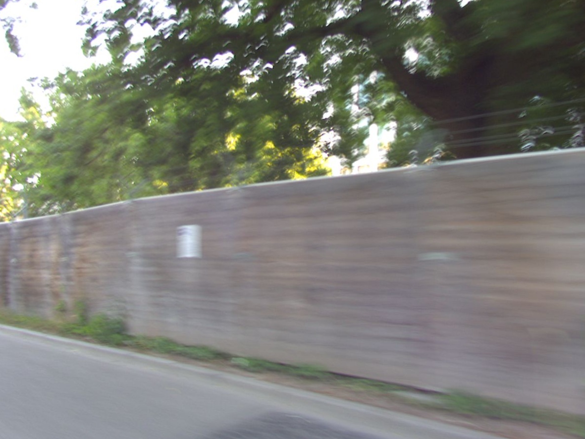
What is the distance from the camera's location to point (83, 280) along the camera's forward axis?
8.43 m

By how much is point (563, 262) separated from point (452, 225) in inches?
35.8

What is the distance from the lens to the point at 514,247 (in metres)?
4.22

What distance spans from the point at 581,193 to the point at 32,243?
953cm

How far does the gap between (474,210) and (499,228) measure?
0.84 feet

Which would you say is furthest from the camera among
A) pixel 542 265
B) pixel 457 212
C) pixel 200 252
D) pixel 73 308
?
pixel 73 308

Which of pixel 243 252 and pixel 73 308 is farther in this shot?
pixel 73 308

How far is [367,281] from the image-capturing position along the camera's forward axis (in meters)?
5.00

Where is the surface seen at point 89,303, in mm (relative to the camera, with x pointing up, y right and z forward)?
(-1417, -3537, 8333)

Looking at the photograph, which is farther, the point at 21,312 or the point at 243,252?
the point at 21,312

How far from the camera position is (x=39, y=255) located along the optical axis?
9701 millimetres

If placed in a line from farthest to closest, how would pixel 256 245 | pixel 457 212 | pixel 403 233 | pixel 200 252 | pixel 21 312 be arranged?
pixel 21 312 > pixel 200 252 > pixel 256 245 > pixel 403 233 > pixel 457 212

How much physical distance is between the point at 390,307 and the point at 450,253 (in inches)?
30.3

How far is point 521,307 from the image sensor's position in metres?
4.14

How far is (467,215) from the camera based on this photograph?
445cm

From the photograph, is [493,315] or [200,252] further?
[200,252]

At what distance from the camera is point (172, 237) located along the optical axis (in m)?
6.83

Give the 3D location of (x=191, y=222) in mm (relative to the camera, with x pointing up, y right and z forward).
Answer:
(-41, -1376, 6628)

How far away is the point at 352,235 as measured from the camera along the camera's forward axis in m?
5.16

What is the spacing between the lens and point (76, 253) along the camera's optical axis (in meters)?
8.68

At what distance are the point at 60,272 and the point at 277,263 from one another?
5433 millimetres

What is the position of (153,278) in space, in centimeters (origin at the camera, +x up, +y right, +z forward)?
(-84, -204, 708)

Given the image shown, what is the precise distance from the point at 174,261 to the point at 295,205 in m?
2.19
